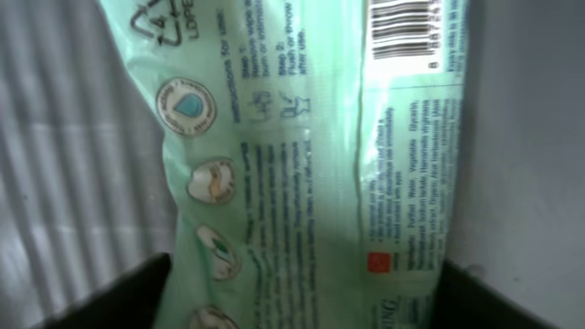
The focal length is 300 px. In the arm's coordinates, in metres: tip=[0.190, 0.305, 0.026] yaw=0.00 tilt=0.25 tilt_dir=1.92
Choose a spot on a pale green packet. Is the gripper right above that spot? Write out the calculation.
Pale green packet: at (297, 257)
Going straight down, the gripper lands at: (292, 259)
Error right in the picture ~ 0.004 m
Error up in the picture ~ 0.018 m
Picture right, in the arm's axes = (cos(yaw), sin(yaw)) = (cos(0.00), sin(0.00)) = (1.000, 0.000)
Picture up, in the arm's axes = (-sin(yaw), cos(yaw)) = (0.000, 1.000)
Move = error right * picture right + error up * picture up = 0.004 * (1.000, 0.000) + 0.018 * (0.000, 1.000) = (0.004, 0.018) m
Goal = tip + move = (0.190, 0.305) + (0.004, 0.018) = (0.194, 0.323) m
Length of the move = sqrt(0.004**2 + 0.018**2) = 0.018 m
Lined up (within 0.02 m)? 0.018 < 0.02, so yes
